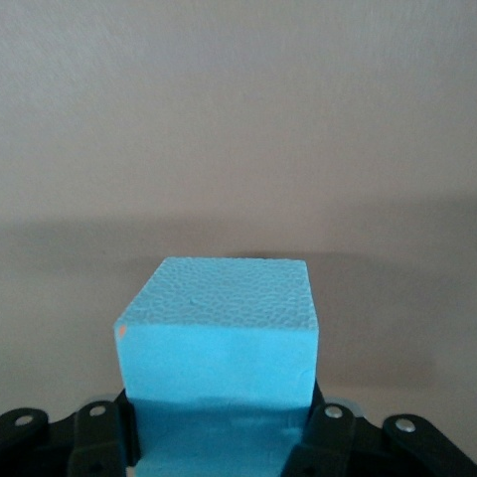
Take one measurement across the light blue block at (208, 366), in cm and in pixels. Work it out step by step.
Physical size ≈ 5.5 cm
Endpoints: (121, 366), (314, 368)
Size in pixels = √((314 − 121)² + (368 − 366)²) = 193 px
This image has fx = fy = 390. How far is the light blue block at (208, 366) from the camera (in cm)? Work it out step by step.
Distance from the camera = focal length × physical size ÷ size in pixels = 390 × 5.5 ÷ 193 = 11.1 cm
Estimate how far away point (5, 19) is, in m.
0.174
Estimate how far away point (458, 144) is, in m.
0.177
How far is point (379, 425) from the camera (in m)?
0.224
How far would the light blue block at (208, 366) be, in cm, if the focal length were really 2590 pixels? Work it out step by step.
Distance from the camera = focal length × physical size ÷ size in pixels = 2590 × 5.5 ÷ 193 = 73.8 cm
